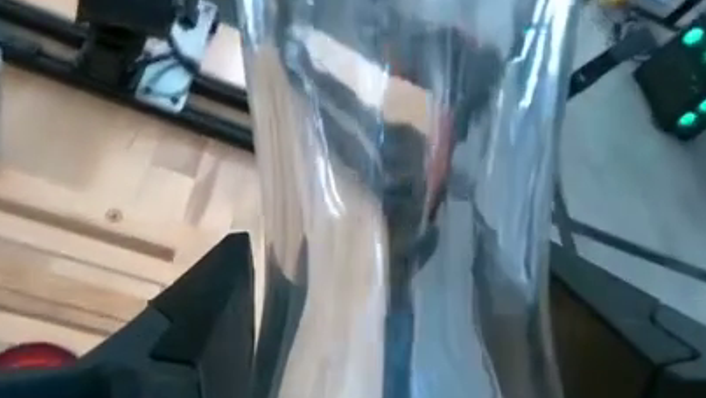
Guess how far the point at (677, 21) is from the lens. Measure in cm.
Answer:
342.9 centimetres, roughly.
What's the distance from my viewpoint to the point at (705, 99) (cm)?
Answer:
285.5 centimetres, roughly.
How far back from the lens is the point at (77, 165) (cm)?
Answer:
Depth: 53.5 centimetres.
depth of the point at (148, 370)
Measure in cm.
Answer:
It's 6.1 centimetres away.
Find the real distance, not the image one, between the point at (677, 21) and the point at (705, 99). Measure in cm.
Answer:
I get 82.7 centimetres.
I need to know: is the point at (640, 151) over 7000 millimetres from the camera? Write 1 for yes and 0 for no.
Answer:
0
